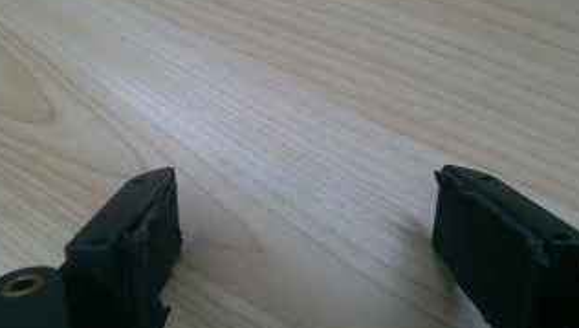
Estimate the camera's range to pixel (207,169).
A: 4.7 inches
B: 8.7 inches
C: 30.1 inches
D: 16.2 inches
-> A
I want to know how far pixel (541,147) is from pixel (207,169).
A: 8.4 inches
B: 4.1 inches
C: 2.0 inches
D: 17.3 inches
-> B
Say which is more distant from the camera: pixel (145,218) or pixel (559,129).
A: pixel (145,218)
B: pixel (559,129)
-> B
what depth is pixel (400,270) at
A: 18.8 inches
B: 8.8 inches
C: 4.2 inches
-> C
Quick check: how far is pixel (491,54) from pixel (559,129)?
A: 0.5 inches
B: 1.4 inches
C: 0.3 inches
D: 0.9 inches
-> B
